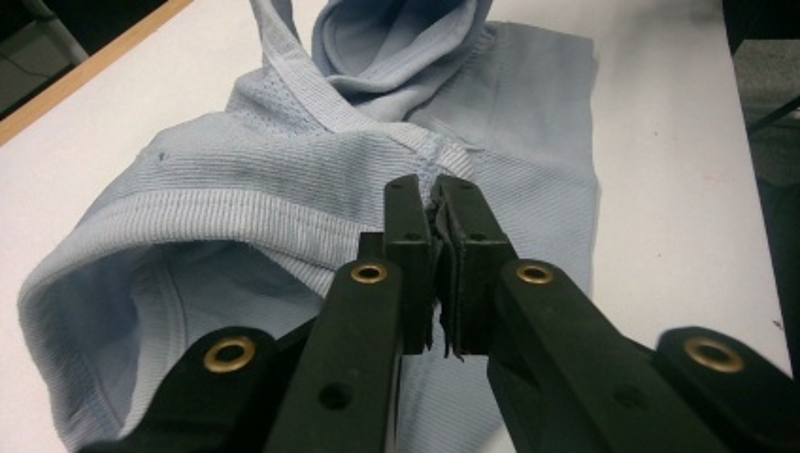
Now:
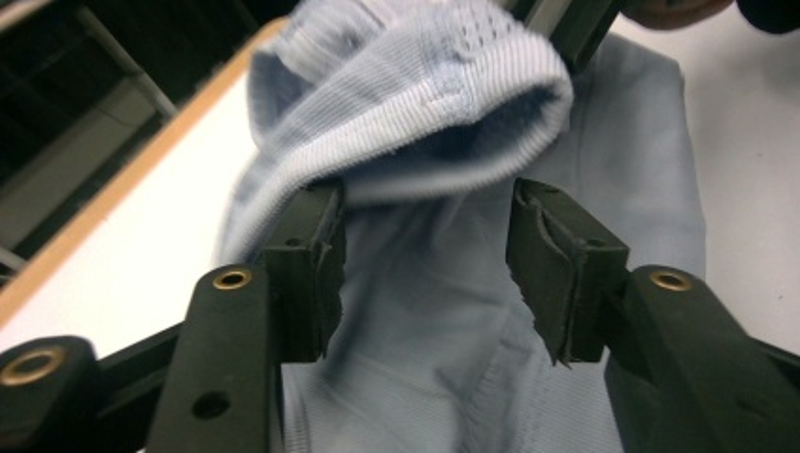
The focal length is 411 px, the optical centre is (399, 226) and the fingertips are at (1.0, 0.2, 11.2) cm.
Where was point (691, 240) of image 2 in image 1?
[584, 194]
